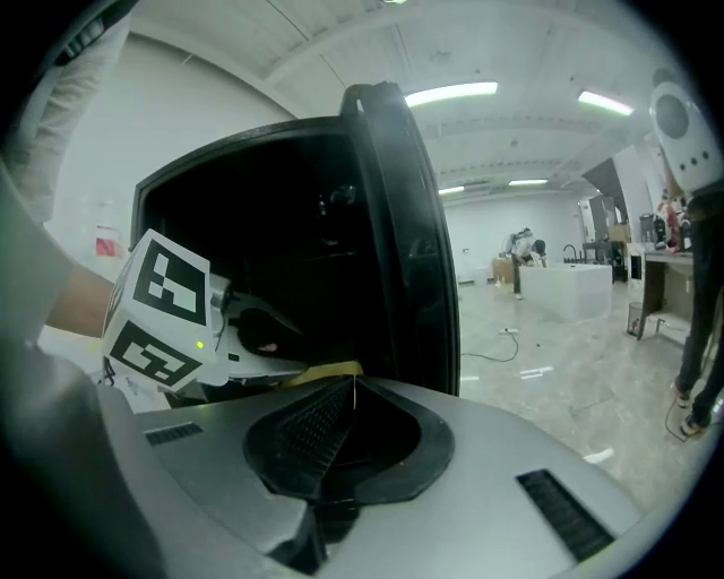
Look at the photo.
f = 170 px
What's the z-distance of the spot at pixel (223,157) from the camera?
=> 0.15 m
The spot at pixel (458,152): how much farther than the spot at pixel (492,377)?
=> 1.43 m
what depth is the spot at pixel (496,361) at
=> 1.15 m
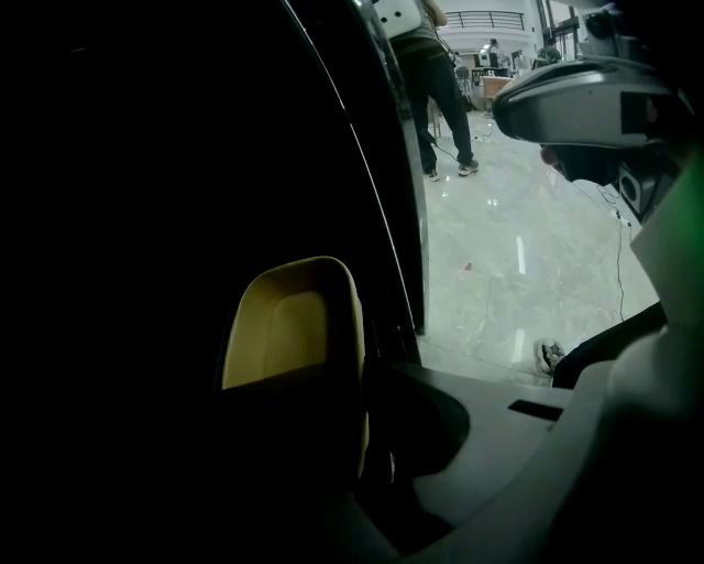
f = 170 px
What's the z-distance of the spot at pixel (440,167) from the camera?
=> 1.24 m
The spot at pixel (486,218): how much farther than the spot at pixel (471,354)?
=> 0.28 m
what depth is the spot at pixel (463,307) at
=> 0.63 m
